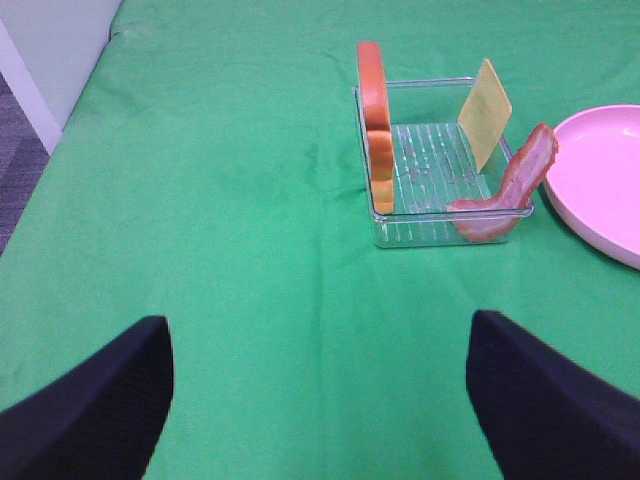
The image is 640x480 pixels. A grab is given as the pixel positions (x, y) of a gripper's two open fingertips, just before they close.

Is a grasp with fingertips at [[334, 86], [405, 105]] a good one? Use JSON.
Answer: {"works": true}

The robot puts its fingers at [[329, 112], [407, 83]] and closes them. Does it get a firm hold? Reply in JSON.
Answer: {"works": false, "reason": "off_balance"}

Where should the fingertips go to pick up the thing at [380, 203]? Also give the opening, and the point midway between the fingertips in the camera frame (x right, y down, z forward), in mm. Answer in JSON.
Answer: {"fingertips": [[333, 81], [409, 115]], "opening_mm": 79, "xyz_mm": [44, -103, 422]}

